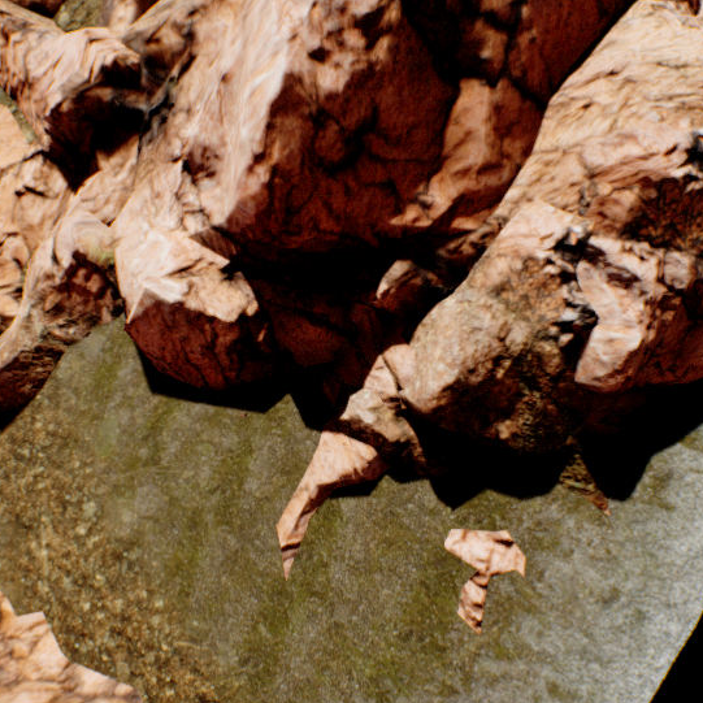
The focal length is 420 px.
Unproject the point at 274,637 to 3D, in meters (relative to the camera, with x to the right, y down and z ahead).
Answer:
(-1.97, 7.28, 10.48)

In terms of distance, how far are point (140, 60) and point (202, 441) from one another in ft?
44.3

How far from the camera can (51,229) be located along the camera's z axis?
16266 millimetres

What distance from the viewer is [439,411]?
29.4 ft

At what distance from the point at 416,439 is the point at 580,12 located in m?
10.1

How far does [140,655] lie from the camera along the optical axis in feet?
37.4

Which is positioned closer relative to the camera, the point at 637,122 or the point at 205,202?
the point at 637,122

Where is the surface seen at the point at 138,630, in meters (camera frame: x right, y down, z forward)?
(-6.11, 7.98, 11.59)

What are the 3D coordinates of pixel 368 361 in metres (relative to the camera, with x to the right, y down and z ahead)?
(0.41, 0.28, 10.90)

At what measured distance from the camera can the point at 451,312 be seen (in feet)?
32.2

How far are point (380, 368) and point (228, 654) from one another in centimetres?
847

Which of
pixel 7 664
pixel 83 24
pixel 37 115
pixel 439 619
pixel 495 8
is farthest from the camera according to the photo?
pixel 83 24

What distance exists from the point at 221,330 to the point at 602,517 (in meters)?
10.1

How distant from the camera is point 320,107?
27.9 ft

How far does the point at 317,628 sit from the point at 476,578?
4.09 m

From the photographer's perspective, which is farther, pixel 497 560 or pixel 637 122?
pixel 497 560

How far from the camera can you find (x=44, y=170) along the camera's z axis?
1700 centimetres

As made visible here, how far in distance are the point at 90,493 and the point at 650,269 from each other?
53.2 ft

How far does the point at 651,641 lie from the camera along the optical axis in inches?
344

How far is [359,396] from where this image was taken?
35.0ft

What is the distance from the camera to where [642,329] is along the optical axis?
7907 millimetres

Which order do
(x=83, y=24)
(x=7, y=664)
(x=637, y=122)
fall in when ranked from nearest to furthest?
1. (x=637, y=122)
2. (x=7, y=664)
3. (x=83, y=24)

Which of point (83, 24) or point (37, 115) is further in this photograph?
point (83, 24)
